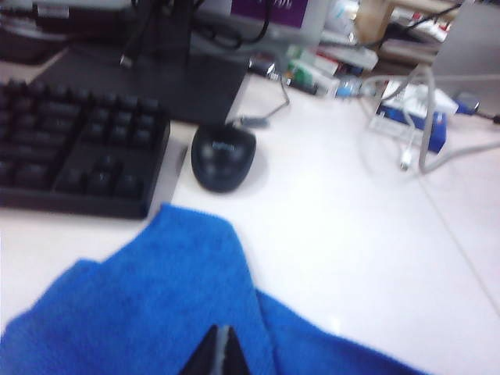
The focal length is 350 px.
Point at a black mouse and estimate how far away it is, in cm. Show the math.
Location: (223, 151)
Endpoints: (191, 158), (252, 158)
Size in pixels = 252 - 191 = 61 px
Real size ≈ 5.6 cm
Distance = focal length * real size / size in pixels = 350 * 5.6 / 61 = 32.1 cm
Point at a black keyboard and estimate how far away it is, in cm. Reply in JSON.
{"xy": [82, 152], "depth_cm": 28.8}
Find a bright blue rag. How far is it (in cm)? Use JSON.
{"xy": [130, 314], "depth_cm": 20.4}
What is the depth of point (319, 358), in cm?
20.8
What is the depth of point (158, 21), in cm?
47.9
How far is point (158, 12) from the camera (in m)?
0.472
